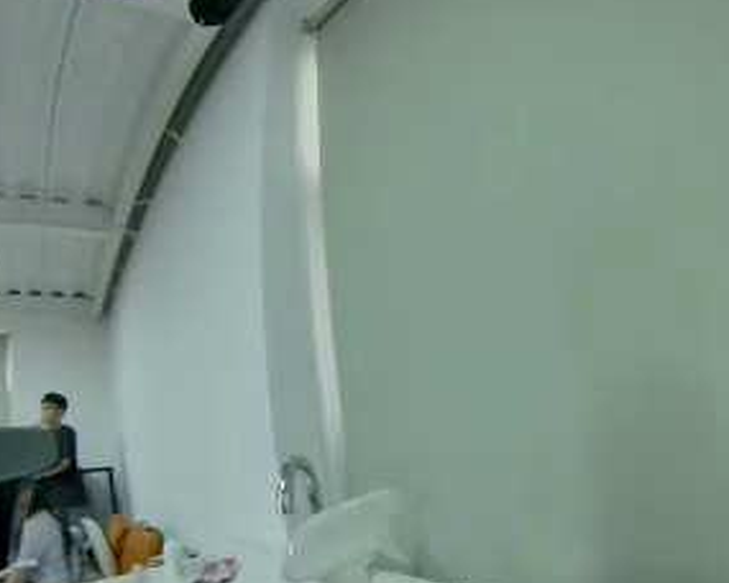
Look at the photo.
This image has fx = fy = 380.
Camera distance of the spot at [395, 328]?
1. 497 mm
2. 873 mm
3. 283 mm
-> 2.
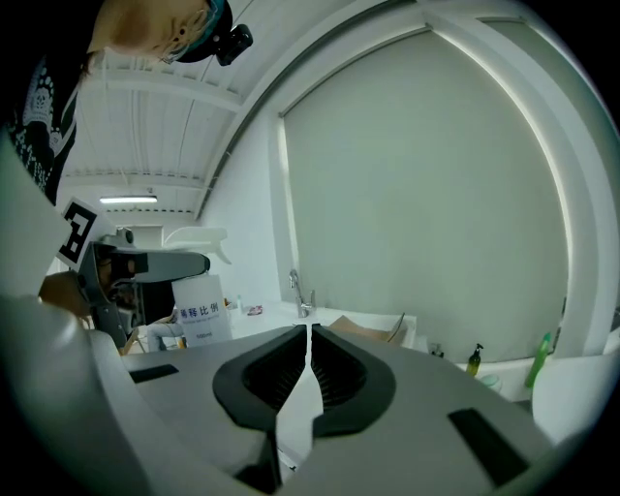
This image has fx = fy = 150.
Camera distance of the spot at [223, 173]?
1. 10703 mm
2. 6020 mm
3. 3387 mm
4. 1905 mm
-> 4.
